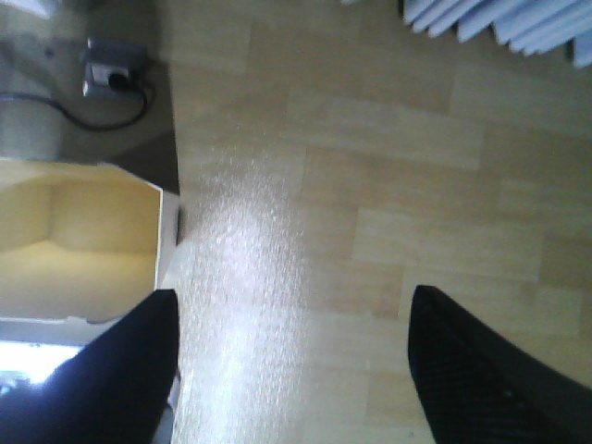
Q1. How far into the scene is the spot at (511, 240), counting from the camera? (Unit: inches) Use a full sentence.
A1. The spot at (511, 240) has a depth from the camera of 45.7 inches.

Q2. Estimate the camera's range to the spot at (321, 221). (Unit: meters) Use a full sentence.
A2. The camera is separated from the spot at (321, 221) by 1.066 meters.

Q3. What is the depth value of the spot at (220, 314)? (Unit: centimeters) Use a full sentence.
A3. The camera is separated from the spot at (220, 314) by 103.0 centimeters.

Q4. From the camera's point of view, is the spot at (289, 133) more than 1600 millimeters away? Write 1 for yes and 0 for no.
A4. 0

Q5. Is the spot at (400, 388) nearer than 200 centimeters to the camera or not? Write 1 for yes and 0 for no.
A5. 1

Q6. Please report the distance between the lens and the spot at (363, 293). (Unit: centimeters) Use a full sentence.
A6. The spot at (363, 293) lies at roughly 109.3 centimeters from the camera.

